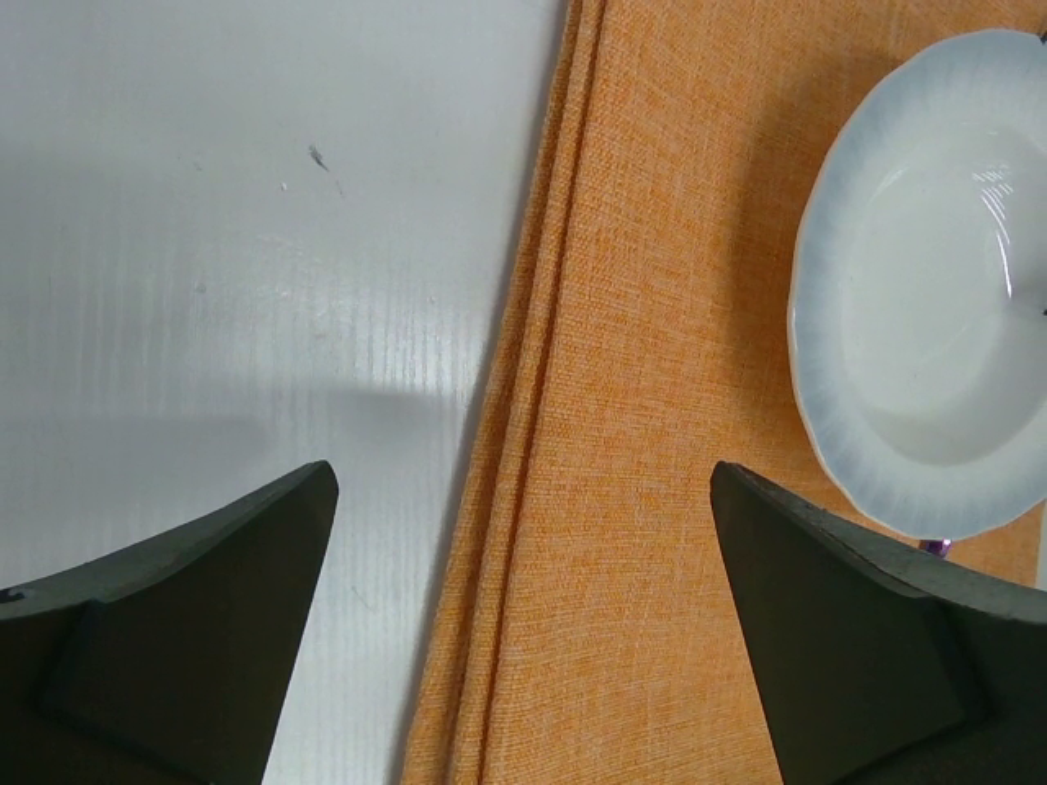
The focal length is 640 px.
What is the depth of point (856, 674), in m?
0.085
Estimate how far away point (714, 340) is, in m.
0.247
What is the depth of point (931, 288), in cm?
28.9
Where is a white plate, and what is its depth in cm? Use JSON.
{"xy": [918, 306], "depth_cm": 29.2}
